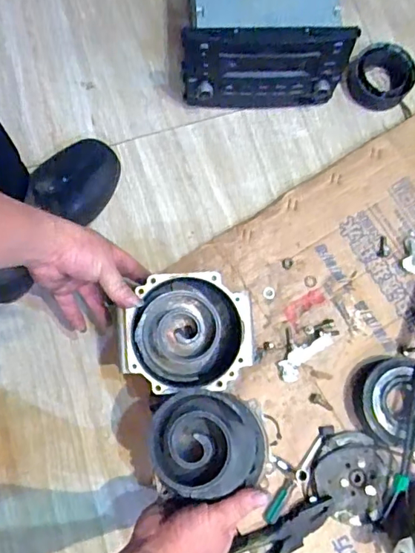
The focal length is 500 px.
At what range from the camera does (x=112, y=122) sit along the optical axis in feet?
2.311

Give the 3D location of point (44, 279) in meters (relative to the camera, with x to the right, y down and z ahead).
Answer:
(-0.160, 0.003, 0.487)

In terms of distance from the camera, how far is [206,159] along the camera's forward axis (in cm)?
70.1

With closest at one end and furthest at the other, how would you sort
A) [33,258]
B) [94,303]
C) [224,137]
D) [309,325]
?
[33,258]
[94,303]
[309,325]
[224,137]

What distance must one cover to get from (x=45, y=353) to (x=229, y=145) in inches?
14.92

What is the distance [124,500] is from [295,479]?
20.4 centimetres

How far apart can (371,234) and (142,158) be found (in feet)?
1.082

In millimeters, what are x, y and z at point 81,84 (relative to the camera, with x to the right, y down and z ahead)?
(-180, -274, 711)

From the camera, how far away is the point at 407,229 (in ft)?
2.219

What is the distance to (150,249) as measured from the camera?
0.664 meters

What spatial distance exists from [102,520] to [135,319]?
0.820ft

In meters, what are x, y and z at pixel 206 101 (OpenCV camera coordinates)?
(-0.001, -0.239, 0.685)

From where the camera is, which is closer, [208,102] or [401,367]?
[401,367]

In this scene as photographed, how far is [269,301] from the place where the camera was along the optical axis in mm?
648

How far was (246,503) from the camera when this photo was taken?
470 mm

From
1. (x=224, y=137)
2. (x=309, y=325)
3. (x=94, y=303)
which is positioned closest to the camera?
(x=94, y=303)

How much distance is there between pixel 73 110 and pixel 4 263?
36.1 centimetres

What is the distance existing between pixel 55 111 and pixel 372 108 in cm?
45.7

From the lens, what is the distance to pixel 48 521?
1.894ft

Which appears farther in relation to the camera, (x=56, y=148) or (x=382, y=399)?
(x=56, y=148)

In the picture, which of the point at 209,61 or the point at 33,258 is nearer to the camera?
the point at 33,258

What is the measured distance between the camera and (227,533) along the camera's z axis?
0.465 meters

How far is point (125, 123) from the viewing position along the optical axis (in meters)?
0.706
